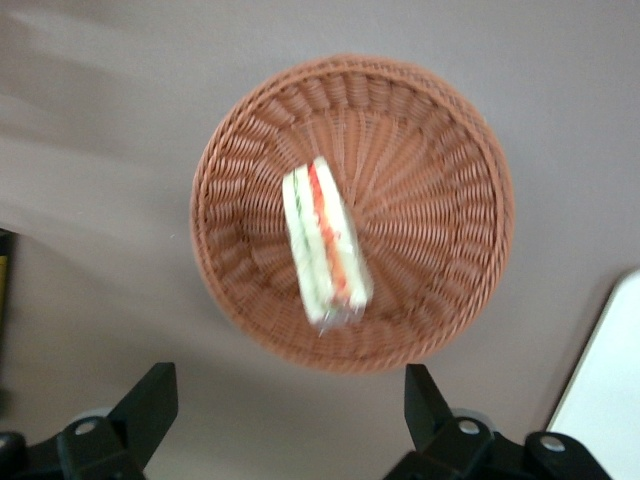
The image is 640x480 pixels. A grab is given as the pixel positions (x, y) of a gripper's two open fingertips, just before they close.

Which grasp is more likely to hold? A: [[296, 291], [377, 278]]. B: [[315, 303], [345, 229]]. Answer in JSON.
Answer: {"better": "A", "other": "finger_hits_object"}

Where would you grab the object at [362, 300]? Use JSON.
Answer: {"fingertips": [[280, 266], [371, 236]]}

